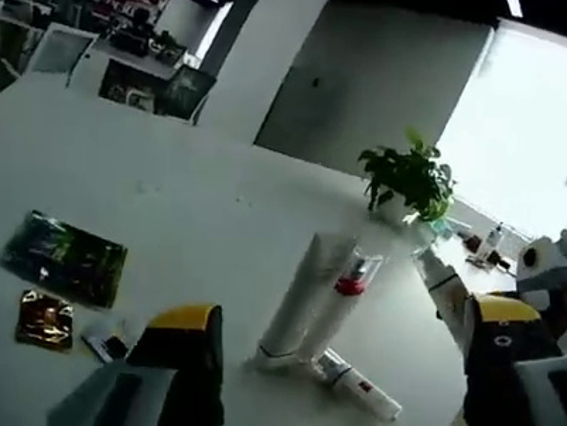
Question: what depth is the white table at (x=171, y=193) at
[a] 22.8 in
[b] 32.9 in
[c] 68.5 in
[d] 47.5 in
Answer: [a] 22.8 in

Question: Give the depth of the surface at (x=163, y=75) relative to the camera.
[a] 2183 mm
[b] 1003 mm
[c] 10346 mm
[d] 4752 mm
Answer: [a] 2183 mm

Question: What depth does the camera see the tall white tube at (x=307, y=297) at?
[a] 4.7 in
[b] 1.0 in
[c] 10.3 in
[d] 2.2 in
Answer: [c] 10.3 in

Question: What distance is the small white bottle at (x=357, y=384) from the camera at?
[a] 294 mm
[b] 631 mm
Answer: [a] 294 mm

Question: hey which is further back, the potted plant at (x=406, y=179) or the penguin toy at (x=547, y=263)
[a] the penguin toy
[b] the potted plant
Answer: [b] the potted plant

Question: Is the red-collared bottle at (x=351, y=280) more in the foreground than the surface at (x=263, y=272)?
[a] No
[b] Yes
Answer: [b] Yes

